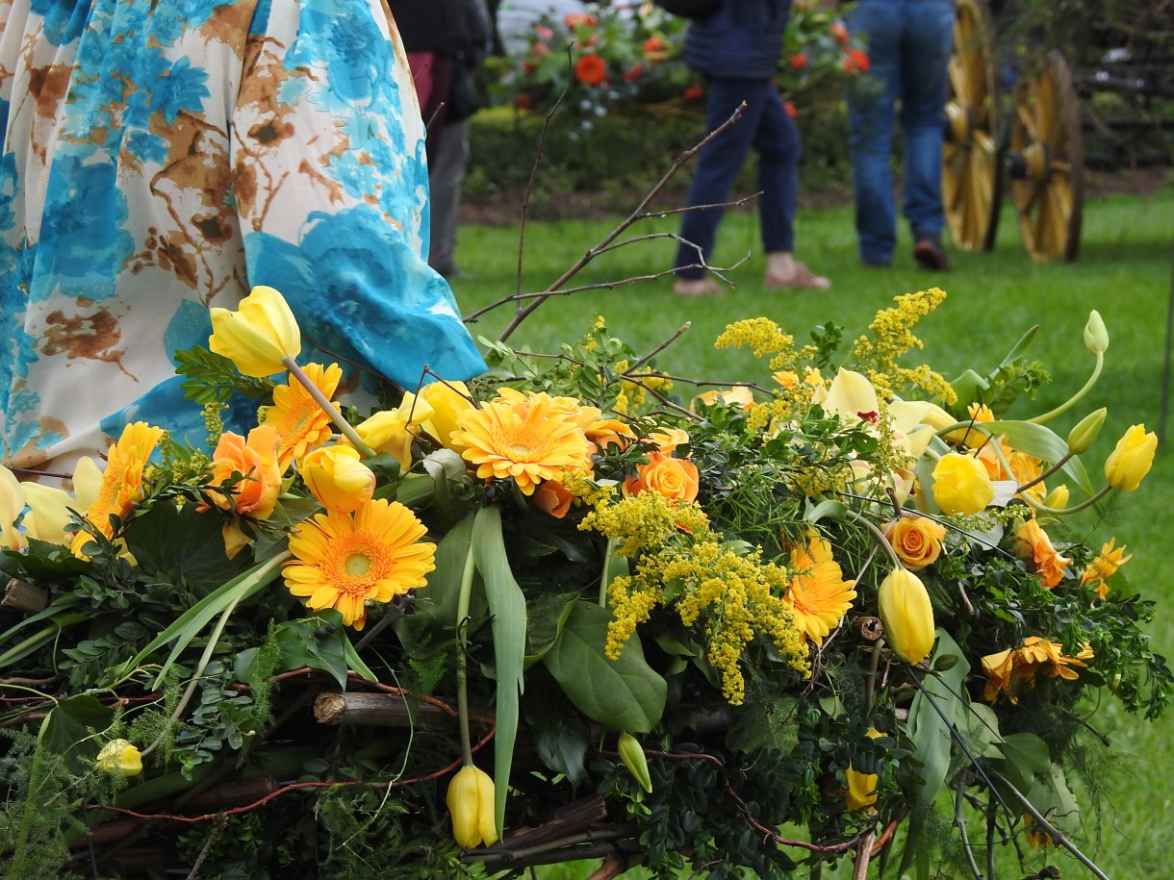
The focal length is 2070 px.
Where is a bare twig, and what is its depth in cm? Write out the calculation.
Location: (618, 229)
Endpoints: (497, 337), (745, 105)
Apparent size = sqrt((745 - 497)^2 + (337 - 105)^2) = 340 px
True size ≈ 25.5 cm
Depth = focal length * true size / apparent size = 2070 * 25.5 / 340 = 155.2 cm
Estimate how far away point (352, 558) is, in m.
1.399
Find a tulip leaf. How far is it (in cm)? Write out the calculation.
Location: (502, 643)
Endpoints: (496, 507), (500, 836)
Apparent size = sqrt((500 - 496)^2 + (836 - 507)^2) = 329 px
True size ≈ 22.0 cm
Depth = focal length * true size / apparent size = 2070 * 22.0 / 329 = 138.4 cm
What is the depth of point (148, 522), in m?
1.415
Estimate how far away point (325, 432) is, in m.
1.442
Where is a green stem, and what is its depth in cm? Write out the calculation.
Location: (462, 655)
Endpoints: (466, 766), (471, 544)
Apparent size = sqrt((471 - 466)^2 + (766 - 544)^2) = 222 px
True size ≈ 14.8 cm
Depth = focal length * true size / apparent size = 2070 * 14.8 / 222 = 138.0 cm
